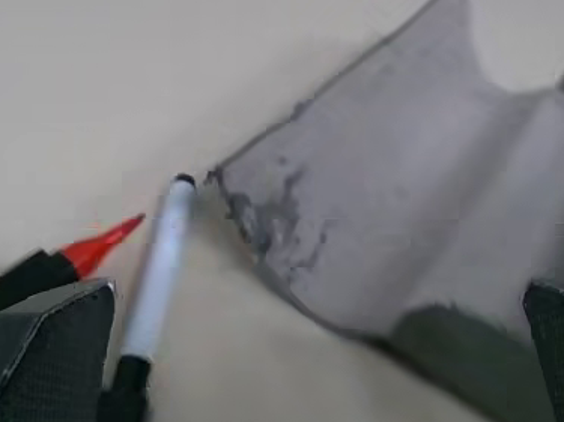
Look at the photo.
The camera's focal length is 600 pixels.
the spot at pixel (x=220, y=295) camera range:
0.17 metres
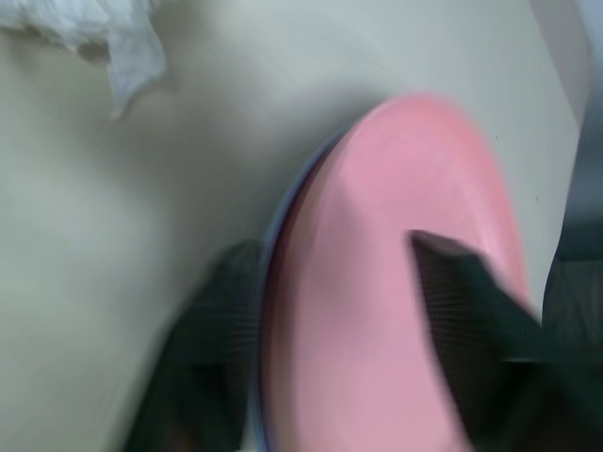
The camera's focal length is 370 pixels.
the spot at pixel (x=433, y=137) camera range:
0.19 metres
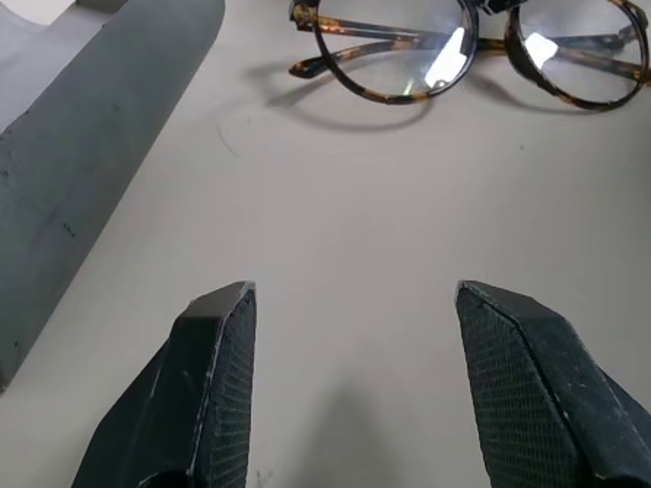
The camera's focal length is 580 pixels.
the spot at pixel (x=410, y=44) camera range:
0.20 metres
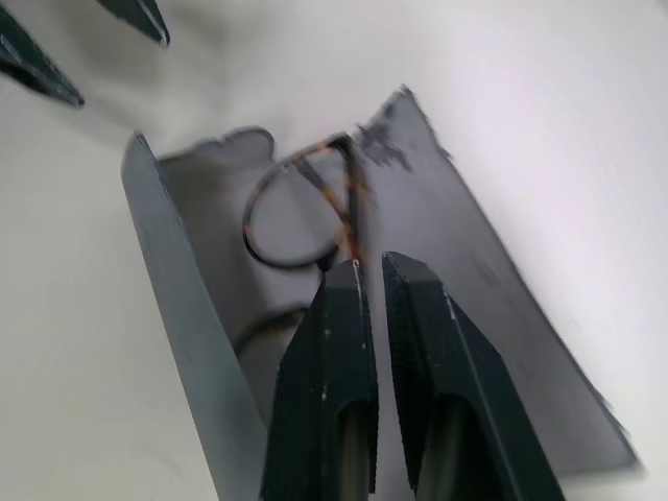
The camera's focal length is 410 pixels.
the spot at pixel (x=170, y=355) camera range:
0.13 metres
